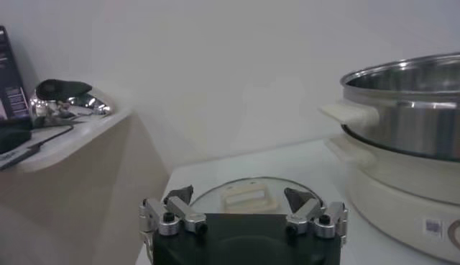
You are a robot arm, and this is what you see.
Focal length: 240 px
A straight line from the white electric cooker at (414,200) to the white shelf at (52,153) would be 20 inches long.
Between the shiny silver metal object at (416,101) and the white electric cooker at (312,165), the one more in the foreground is the shiny silver metal object.
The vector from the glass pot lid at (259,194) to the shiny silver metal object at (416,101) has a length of 11 inches.
